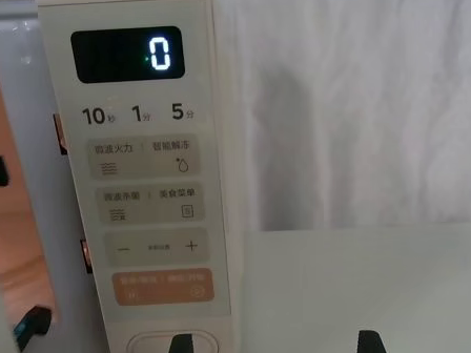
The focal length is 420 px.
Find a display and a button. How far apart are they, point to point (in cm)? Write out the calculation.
Display: at (122, 55), depth: about 19.9 cm
Button: at (147, 347), depth: about 26.2 cm
Offset in the image plane: about 16.2 cm
Depth offset = 26.2 - 19.9 = 6.3 cm
Total distance = sqrt(offset in the image plane^2 + depth offset^2) = sqrt(16.2^2 + 6.3^2) = 17.4 cm
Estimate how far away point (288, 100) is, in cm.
54.4
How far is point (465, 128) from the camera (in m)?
0.557
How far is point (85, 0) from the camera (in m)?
0.190
